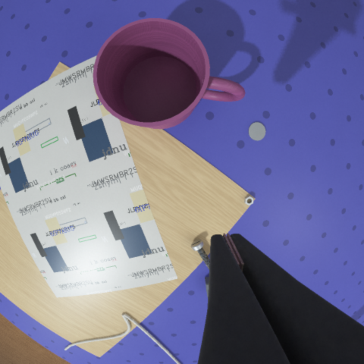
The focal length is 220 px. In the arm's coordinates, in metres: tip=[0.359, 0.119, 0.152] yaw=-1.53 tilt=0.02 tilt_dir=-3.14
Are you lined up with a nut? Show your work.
Nut: at (251, 200)
Going straight down, the gripper lands at: (200, 183)
Error right in the image ≈ 0.061 m
Error up in the image ≈ -0.021 m
Image right, in the arm's axes = (cos(yaw), sin(yaw)) = (cos(-1.53), sin(-1.53)) = (0.041, -0.999)
Image up, in the arm's axes = (-sin(yaw), cos(yaw)) = (0.999, 0.041)
Move = error right × image right + error up × image up = 0.061 × (0.041, -0.999) + (-0.021) × (0.999, 0.041) = (-0.018, -0.062) m
Goal = tip + move = (0.359, 0.119) + (-0.018, -0.062) = (0.341, 0.057) m
Distance to move = √((-0.018)² + (-0.062)²) = 0.065 m
Lined up (within 0.02 m)? 0.065 ≥ 0.02, so no
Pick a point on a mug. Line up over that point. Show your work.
Mug: at (156, 74)
Going straight down, the gripper lands at: (200, 183)
Error right in the image ≈ -0.045 m
Error up in the image ≈ 0.121 m
Image right, in the arm's axes = (cos(yaw), sin(yaw)) = (cos(-1.53), sin(-1.53)) = (0.041, -0.999)
Image up, in the arm's axes = (-sin(yaw), cos(yaw)) = (0.999, 0.041)
Move = error right × image right + error up × image up = -0.045 × (0.041, -0.999) + 0.121 × (0.999, 0.041) = (0.119, 0.050) m
Goal = tip + move = (0.359, 0.119) + (0.119, 0.050) = (0.478, 0.169) m
Distance to move = √(0.119² + 0.050²) = 0.129 m
Already lined up (within 0.02 m)? 0.129 ≥ 0.02, so no
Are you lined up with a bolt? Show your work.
Bolt: at (198, 246)
Going straight down, the gripper lands at: (200, 183)
Error right in the image ≈ -0.002 m
Error up in the image ≈ -0.072 m
Image right, in the arm's axes = (cos(yaw), sin(yaw)) = (cos(-1.53), sin(-1.53)) = (0.041, -0.999)
Image up, in the arm's axes = (-sin(yaw), cos(yaw)) = (0.999, 0.041)
Move = error right × image right + error up × image up = -0.002 × (0.041, -0.999) + (-0.072) × (0.999, 0.041) = (-0.072, -0.001) m
Goal = tip + move = (0.359, 0.119) + (-0.072, -0.001) = (0.287, 0.118) m
Distance to move = √((-0.072)² + (-0.001)²) = 0.072 m
Lined up (within 0.02 m)? 0.072 ≥ 0.02, so no
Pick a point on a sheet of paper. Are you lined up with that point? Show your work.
Sheet of paper: at (76, 189)
Going straight down, the gripper lands at: (200, 183)
Error right in the image ≈ -0.148 m
Error up in the image ≈ -0.005 m
Image right, in the arm's axes = (cos(yaw), sin(yaw)) = (cos(-1.53), sin(-1.53)) = (0.041, -0.999)
Image up, in the arm's axes = (-sin(yaw), cos(yaw)) = (0.999, 0.041)
Move = error right × image right + error up × image up = -0.148 × (0.041, -0.999) + (-0.005) × (0.999, 0.041) = (-0.011, 0.148) m
Goal = tip + move = (0.359, 0.119) + (-0.011, 0.148) = (0.348, 0.267) m
Distance to move = √((-0.011)² + 0.148²) = 0.148 m
Lined up (within 0.02 m)? 0.148 ≥ 0.02, so no
